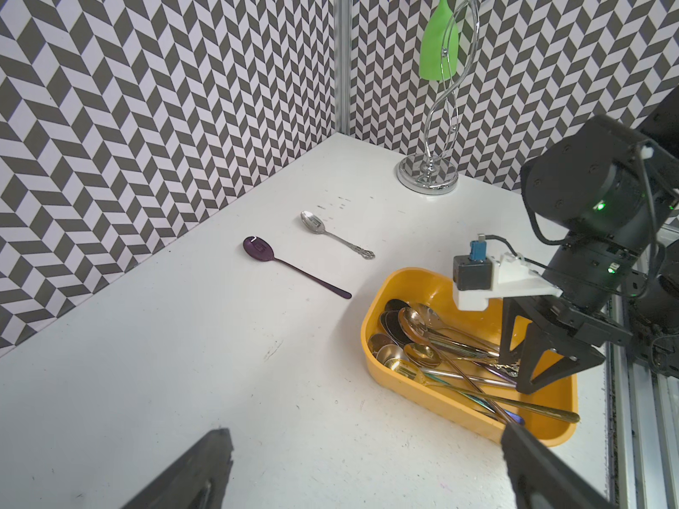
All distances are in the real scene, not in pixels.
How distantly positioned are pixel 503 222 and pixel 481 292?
40.1 centimetres

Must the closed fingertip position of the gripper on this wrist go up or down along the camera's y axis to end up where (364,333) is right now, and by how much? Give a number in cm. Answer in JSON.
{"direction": "down", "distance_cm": 3.6}

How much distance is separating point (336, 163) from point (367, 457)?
1.997ft

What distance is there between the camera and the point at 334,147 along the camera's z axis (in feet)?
2.620

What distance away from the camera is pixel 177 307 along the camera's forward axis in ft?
1.442

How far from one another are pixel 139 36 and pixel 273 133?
290mm

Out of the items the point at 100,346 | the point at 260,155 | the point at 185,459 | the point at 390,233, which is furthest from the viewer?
the point at 260,155

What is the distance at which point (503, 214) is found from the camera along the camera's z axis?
1.989 ft

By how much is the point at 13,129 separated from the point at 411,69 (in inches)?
28.16

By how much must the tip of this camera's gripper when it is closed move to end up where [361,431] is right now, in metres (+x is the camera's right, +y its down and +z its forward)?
(0.023, 0.139, 0.230)

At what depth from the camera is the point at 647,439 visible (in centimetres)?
31.6

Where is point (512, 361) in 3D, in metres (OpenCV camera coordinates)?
(0.193, 0.112, 0.309)

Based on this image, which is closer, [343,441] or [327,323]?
[343,441]

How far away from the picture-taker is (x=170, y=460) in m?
0.304

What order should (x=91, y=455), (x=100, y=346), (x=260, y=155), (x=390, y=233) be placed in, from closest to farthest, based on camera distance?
1. (x=91, y=455)
2. (x=100, y=346)
3. (x=390, y=233)
4. (x=260, y=155)

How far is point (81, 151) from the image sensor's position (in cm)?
39.6

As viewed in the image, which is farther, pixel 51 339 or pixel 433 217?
pixel 433 217

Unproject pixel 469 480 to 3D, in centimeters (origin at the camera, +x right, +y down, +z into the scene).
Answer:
(13.8, 22.7, 29.1)

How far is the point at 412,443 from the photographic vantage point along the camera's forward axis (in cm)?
31.4

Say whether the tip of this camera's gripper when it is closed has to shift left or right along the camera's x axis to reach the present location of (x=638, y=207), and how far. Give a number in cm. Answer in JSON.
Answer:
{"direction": "right", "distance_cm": 21.5}

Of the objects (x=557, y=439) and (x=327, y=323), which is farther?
(x=327, y=323)

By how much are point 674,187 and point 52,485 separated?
2.007 feet

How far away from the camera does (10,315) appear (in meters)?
0.385

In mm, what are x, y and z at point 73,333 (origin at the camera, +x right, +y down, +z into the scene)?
(-382, 107, 413)

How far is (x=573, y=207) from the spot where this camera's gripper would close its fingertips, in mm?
215

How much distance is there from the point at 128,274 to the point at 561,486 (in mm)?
590

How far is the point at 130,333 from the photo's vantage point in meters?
0.412
